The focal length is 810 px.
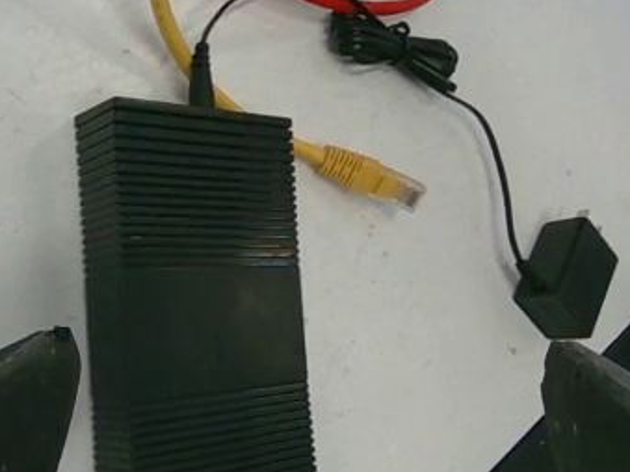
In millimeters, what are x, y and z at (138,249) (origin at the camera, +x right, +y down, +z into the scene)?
(-51, 4, 234)

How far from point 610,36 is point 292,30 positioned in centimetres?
23.9

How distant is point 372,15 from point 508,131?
10.9cm

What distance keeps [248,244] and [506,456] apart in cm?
18.1

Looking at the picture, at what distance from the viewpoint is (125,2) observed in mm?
272

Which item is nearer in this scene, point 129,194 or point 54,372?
point 54,372

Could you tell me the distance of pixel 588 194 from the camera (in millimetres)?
432

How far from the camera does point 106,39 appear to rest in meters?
0.266

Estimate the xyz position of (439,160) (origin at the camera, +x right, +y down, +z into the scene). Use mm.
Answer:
(56, -33, 359)

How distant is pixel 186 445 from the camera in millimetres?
235

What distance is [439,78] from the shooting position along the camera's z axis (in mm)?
346

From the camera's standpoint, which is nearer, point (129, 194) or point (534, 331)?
point (129, 194)

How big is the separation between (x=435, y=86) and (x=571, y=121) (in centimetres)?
11.6

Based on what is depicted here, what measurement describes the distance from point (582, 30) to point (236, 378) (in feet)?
1.010

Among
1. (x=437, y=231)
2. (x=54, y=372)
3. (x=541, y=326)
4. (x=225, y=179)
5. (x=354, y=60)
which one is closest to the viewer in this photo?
(x=54, y=372)

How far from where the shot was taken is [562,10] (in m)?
0.438

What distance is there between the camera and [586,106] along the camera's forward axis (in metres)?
0.441

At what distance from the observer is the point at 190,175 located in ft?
0.815

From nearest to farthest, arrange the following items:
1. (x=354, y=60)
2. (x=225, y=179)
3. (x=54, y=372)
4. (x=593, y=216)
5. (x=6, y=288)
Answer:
(x=54, y=372) < (x=6, y=288) < (x=225, y=179) < (x=354, y=60) < (x=593, y=216)

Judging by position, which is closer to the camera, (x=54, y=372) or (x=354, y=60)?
(x=54, y=372)

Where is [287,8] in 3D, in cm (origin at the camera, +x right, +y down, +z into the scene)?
(-1.1, -8.8, 31.6)

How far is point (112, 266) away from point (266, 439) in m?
0.073

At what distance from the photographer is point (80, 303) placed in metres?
0.249
